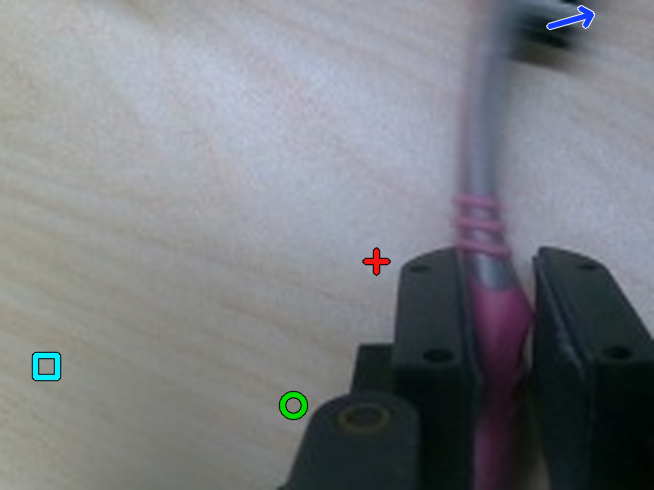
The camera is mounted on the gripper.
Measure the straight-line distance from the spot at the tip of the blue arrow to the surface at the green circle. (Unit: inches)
3.3 in
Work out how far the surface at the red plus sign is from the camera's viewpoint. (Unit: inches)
4.6 in
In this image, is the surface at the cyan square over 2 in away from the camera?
Yes
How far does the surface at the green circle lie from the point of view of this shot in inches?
4.6 in
